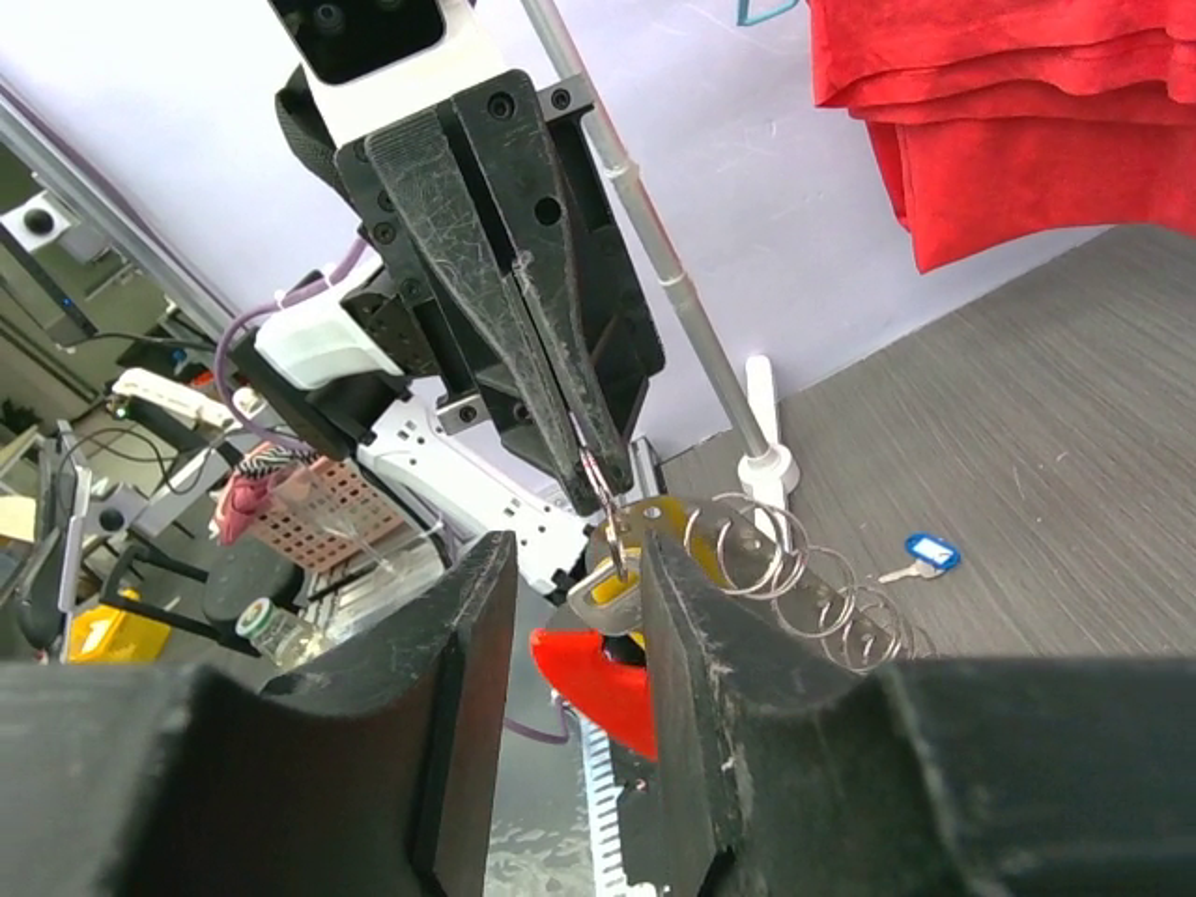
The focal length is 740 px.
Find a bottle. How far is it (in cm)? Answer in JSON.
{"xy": [288, 640], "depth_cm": 81.5}
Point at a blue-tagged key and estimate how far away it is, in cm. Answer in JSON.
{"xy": [931, 552], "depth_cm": 59.7}
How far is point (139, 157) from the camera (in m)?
0.684
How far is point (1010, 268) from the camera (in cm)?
77.9
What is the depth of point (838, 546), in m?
0.660
